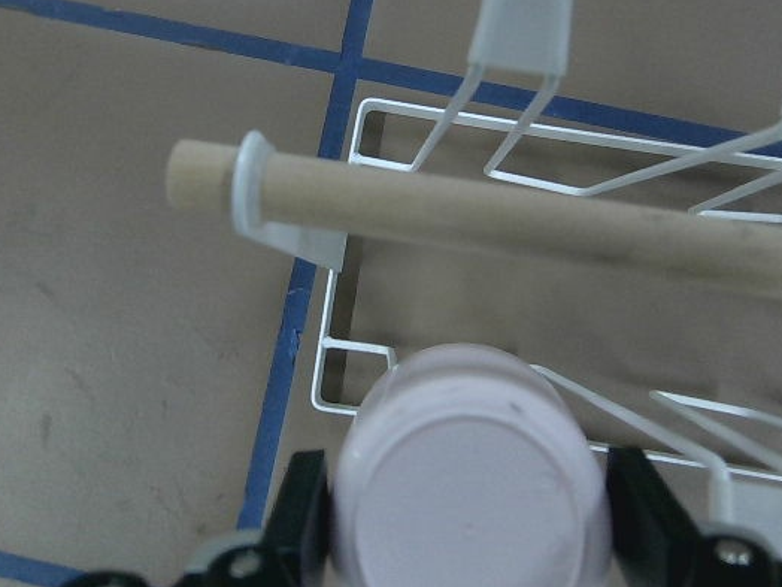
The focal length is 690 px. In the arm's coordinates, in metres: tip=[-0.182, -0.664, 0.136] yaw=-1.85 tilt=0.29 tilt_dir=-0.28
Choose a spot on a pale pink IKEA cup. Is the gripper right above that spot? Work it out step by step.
Pale pink IKEA cup: pixel (470, 480)
Spot straight below the gripper: (464, 483)
Error right in the picture ≈ 0.001 m
Error up in the picture ≈ 0.004 m
Picture right, in the arm's axes = (cos(yaw), sin(yaw)) = (cos(-1.85), sin(-1.85)) = (-0.276, -0.961)
Picture up, in the arm's axes = (-sin(yaw), cos(yaw)) = (0.961, -0.276)
Move = error right × picture right + error up × picture up = 0.001 × (-0.276, -0.961) + 0.004 × (0.961, -0.276) = (0.004, -0.002) m
Target = tip + move = (-0.182, -0.664) + (0.004, -0.002) = (-0.178, -0.666) m
Length of the move = √(0.004² + (-0.002)²) = 0.004 m
Lined up (within 0.02 m)? 0.004 < 0.02, so yes
